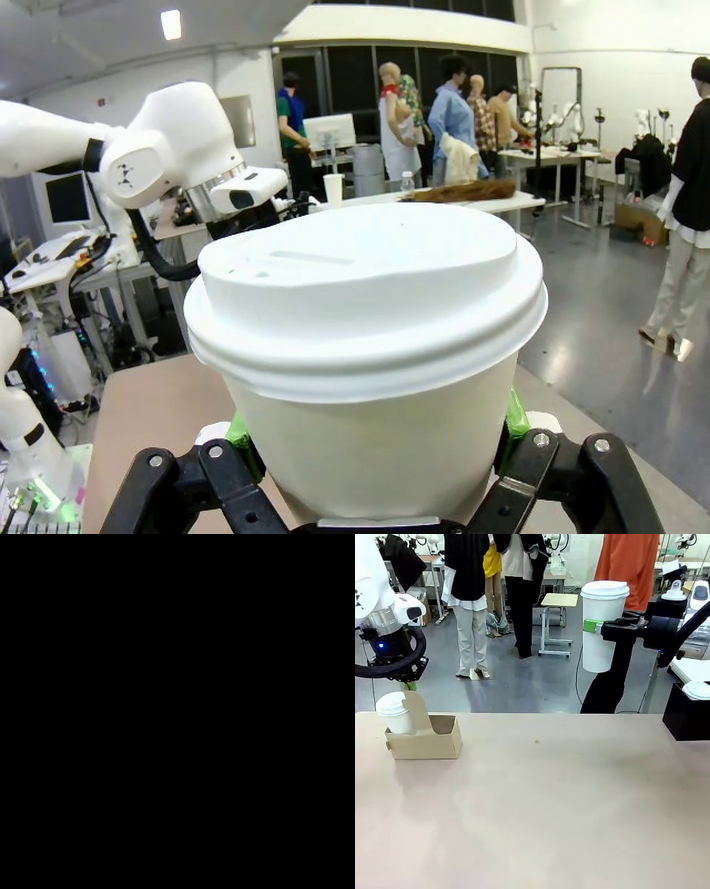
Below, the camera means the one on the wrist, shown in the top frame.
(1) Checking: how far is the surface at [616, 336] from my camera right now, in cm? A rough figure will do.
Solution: The camera is 223cm from the surface at [616, 336].
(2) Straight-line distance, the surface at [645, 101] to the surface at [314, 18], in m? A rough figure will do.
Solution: approx 5.20m
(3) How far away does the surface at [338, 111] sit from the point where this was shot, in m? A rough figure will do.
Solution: Depth: 6.19m.
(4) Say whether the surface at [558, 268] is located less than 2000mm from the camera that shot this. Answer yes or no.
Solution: No
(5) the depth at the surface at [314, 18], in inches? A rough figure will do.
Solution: 212in, roughly.
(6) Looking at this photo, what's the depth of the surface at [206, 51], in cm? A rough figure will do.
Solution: The surface at [206, 51] sits about 517cm away.
